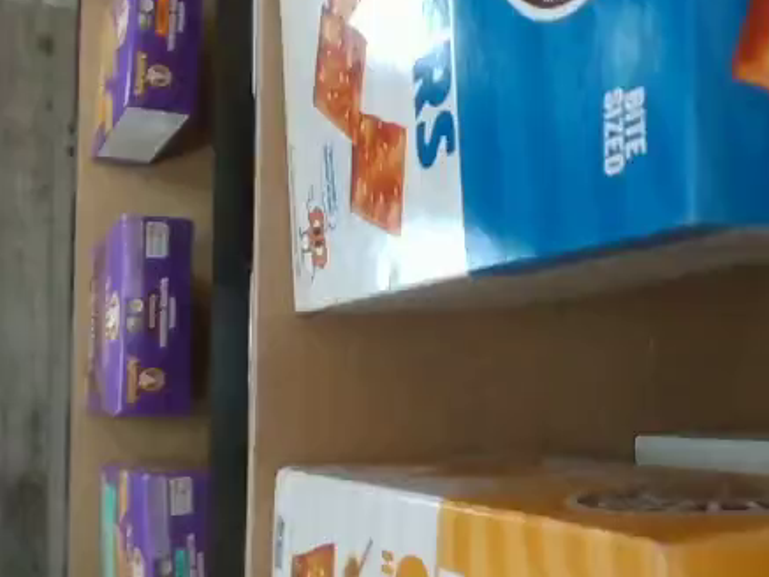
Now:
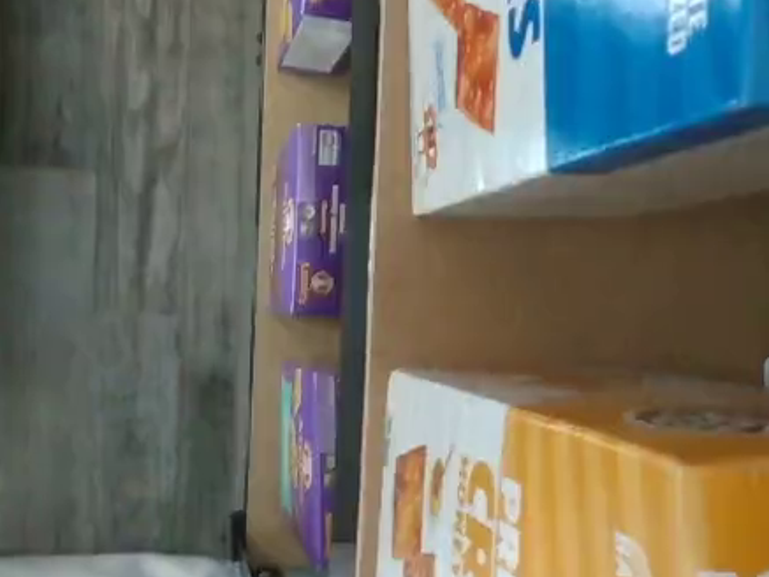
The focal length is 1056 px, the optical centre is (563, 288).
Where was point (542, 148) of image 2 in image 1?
[462, 252]
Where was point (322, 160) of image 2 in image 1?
[150, 253]
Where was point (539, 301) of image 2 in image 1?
[421, 392]
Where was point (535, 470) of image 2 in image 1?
[481, 560]
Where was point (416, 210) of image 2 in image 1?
[298, 307]
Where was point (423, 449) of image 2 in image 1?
[330, 547]
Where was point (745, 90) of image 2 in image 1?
[691, 210]
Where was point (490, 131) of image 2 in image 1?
[395, 233]
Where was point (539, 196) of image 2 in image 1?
[439, 293]
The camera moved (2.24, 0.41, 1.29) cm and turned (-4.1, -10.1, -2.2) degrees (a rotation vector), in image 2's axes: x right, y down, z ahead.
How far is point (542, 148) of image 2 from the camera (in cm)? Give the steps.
Match in image 1: (462, 252)
Lens distortion: small
With the camera's turn undone = (462, 252) rotated by (4.1, 10.1, 2.2) degrees = (652, 176)
Disparity in x = 652 - 542 = 110 px
Pixels from centre = 652 - 563 = 89 px
Depth = (focal length × move right - pixels from centre × move ahead) / disparity = (1056 × 2.24 - 89 × 1.29) / 110 = (2365.44 - 114.81) / 110 = 2250.63 / 110 = 20.5 cm
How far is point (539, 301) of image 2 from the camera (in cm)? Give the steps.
Match in image 1: (421, 392)
Lens distortion: small
With the camera's turn undone = (421, 392) rotated by (4.1, 10.1, 2.2) degrees = (606, 313)
Disparity in x = 606 - 539 = 67 px
Pixels from centre = 606 - 563 = 43 px
Depth = (focal length × move right - pixels from centre × move ahead) / disparity = (1056 × 2.24 - 43 × 1.29) / 67 = (2365.44 - 55.47) / 67 = 2309.97 / 67 = 34.5 cm
